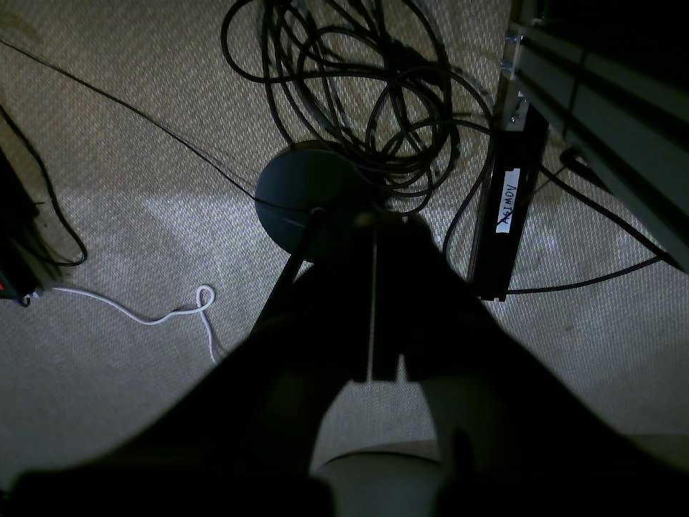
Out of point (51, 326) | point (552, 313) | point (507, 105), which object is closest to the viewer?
point (507, 105)

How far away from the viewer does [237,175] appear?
1.070m

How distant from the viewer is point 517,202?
848 millimetres

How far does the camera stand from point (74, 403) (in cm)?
182.1

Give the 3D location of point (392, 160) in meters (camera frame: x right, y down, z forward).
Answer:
(0.121, -0.240, 0.952)

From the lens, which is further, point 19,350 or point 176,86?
point 19,350

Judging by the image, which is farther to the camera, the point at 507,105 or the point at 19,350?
the point at 19,350

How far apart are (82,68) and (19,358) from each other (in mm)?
1289

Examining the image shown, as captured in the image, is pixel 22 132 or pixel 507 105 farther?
pixel 22 132

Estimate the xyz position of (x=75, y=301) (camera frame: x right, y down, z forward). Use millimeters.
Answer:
(-912, 150, 1446)

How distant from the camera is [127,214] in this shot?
47.50 inches

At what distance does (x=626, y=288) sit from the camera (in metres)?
1.024

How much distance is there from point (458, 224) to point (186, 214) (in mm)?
765

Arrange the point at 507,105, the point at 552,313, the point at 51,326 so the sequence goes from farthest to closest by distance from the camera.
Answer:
the point at 51,326, the point at 552,313, the point at 507,105

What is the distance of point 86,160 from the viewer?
3.718ft

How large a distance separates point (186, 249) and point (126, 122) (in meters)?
0.373

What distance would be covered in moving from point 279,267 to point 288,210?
21.7 cm

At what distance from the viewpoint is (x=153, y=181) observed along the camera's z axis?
44.42 inches

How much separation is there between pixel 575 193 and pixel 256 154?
807 mm

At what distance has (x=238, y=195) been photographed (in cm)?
110.1

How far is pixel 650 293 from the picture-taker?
1017 millimetres

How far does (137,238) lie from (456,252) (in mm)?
947

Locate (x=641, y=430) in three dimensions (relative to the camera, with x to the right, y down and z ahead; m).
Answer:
(1.110, 0.646, 1.322)
